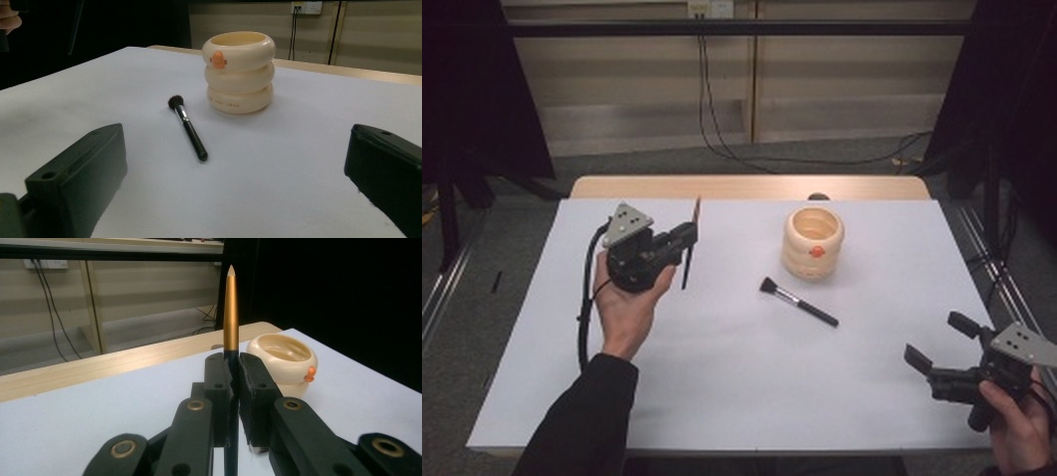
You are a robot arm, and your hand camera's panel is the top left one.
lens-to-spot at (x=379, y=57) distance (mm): 1291
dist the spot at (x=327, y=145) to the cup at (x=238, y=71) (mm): 138
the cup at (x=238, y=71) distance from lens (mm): 288
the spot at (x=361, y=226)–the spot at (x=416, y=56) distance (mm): 1489
